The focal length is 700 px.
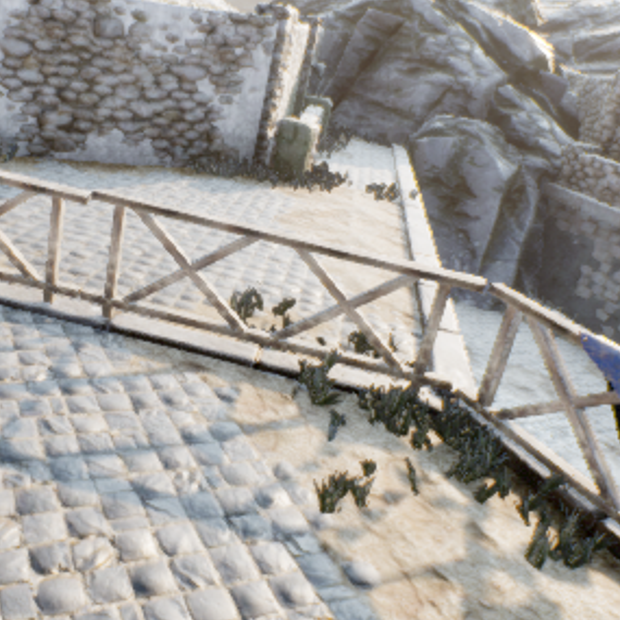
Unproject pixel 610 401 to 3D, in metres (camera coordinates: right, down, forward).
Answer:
(2.01, 0.61, 5.24)

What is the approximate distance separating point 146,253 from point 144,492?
452 centimetres

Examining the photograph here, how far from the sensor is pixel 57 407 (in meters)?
5.02

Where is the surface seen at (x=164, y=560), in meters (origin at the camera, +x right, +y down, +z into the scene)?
(-0.85, 1.41, 3.96)

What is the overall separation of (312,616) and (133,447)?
1.69m

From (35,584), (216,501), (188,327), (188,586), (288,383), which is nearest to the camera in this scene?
(35,584)

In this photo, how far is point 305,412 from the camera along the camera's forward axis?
5843 millimetres

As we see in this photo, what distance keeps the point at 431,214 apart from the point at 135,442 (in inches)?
634

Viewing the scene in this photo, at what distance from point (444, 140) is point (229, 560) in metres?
17.4

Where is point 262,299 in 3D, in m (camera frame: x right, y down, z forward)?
(-0.55, -0.13, 7.46)

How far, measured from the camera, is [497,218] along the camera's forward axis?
1999 cm

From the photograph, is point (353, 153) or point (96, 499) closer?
point (96, 499)

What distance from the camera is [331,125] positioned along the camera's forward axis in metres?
22.0

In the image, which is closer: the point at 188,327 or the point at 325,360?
the point at 325,360

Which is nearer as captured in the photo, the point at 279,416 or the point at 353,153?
the point at 279,416

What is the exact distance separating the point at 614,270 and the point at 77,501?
16633 mm

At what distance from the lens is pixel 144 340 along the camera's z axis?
6313 mm

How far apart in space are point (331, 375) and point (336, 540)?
210cm

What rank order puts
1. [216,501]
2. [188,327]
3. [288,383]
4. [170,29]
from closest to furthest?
[216,501] < [288,383] < [188,327] < [170,29]

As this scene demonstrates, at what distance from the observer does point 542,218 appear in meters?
20.5

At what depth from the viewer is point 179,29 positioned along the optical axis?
12.1 m

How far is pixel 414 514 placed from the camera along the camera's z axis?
16.3 ft

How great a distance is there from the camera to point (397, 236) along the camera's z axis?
11.7 metres
